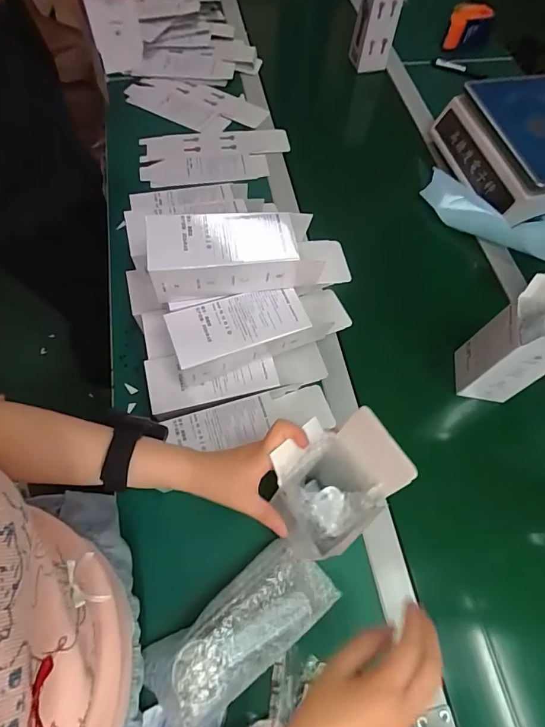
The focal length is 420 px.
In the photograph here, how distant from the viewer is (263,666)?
431 mm

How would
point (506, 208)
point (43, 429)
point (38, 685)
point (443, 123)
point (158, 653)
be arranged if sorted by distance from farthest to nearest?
point (443, 123) → point (506, 208) → point (158, 653) → point (43, 429) → point (38, 685)

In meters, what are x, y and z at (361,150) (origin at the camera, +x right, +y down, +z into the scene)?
(0.224, -0.537, 1.037)

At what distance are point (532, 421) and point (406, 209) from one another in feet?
1.559

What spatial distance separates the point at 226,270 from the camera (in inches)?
17.64

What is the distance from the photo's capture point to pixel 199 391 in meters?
0.529

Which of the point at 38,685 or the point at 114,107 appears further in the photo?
the point at 114,107

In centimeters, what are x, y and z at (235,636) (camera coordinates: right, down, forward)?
(-3.7, 27.2, 42.9)

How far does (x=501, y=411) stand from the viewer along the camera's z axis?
699 mm

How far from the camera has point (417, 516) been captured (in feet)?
2.599

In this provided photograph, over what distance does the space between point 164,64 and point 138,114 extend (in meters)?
0.153

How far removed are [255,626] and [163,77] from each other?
1023 millimetres

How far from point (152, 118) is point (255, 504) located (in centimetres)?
81.1

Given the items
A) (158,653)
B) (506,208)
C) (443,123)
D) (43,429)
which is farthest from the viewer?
(443,123)

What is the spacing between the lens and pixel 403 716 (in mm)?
295

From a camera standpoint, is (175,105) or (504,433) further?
(175,105)

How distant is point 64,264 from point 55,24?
2.337 feet

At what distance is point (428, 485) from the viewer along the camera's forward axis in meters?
0.776

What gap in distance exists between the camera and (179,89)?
88.4cm

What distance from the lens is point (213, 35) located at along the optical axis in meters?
0.955

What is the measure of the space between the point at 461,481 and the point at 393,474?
482 mm

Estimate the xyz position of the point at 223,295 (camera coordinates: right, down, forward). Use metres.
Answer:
(-0.060, -0.083, 0.500)
